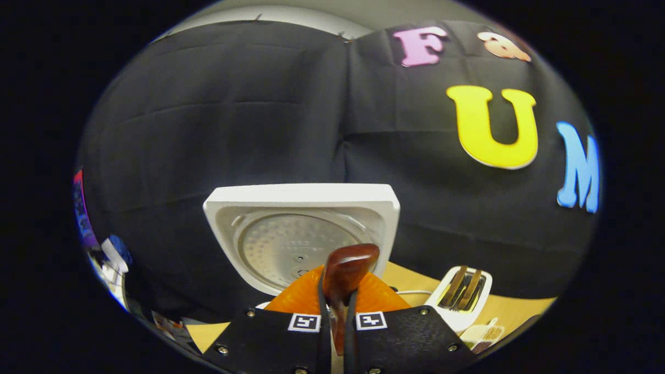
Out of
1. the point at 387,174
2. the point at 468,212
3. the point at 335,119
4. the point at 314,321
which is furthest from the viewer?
the point at 335,119

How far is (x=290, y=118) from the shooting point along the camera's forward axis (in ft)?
2.392

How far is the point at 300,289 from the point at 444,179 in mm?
568

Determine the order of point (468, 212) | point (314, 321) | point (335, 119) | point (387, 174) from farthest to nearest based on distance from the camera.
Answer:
point (335, 119), point (387, 174), point (468, 212), point (314, 321)

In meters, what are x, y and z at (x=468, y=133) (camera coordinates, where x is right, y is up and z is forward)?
(0.419, 0.194, 0.406)

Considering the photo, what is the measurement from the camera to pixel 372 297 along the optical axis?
8.7 cm

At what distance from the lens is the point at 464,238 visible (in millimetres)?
482

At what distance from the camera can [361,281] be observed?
10.7 cm

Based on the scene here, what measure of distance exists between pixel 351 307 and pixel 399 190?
604 mm

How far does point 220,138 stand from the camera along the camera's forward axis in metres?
0.606

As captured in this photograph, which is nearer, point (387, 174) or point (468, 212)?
point (468, 212)

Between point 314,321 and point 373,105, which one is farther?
point 373,105

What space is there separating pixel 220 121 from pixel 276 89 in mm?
299

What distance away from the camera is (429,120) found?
1.670 ft

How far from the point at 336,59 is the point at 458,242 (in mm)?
1187

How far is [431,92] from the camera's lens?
473 mm

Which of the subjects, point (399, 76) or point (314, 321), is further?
point (399, 76)

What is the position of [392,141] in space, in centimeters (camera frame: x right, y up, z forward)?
(22.4, 19.6, 62.0)

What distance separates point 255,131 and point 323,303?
0.755m

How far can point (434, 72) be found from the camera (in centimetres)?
43.8

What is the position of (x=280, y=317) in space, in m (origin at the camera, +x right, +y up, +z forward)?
(-0.026, -0.070, 0.060)

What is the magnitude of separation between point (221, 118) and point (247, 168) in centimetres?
28.3

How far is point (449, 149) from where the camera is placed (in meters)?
0.470
